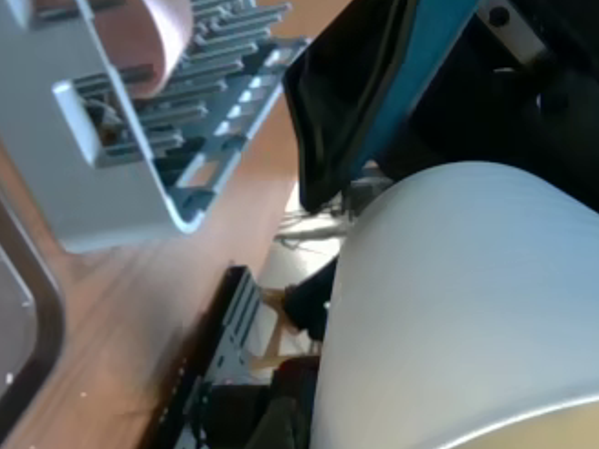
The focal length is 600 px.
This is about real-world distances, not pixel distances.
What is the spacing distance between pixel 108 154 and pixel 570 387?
0.382 metres

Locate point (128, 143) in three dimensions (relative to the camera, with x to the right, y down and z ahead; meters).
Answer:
(-0.113, -0.054, 0.394)

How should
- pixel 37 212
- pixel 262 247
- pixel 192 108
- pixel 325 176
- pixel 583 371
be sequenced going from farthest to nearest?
pixel 262 247 → pixel 192 108 → pixel 37 212 → pixel 325 176 → pixel 583 371

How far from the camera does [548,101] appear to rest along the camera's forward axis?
0.162 metres

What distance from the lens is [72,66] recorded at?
14.14 inches

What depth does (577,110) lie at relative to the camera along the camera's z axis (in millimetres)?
160

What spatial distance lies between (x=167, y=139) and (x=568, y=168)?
363 mm

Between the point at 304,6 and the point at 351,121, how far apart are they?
79.0 centimetres

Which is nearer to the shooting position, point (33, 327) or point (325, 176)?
point (325, 176)

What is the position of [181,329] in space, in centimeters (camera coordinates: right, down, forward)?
(-11.9, 10.6, 60.1)

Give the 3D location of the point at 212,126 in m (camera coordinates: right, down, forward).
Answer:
(-0.083, -0.094, 0.572)

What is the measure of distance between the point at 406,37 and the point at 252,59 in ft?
2.006

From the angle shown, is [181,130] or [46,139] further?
[181,130]

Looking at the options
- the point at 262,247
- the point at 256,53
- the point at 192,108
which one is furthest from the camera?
the point at 262,247

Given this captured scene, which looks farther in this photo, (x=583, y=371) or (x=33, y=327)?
(x=33, y=327)

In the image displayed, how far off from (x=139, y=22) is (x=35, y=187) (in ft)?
0.462

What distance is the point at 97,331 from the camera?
0.478 m

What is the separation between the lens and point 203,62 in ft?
2.133

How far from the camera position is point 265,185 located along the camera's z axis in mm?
868

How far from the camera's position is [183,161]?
1.718ft

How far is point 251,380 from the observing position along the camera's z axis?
2.213 feet

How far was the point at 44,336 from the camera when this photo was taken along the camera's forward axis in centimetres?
41.9

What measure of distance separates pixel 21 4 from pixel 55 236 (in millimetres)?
169
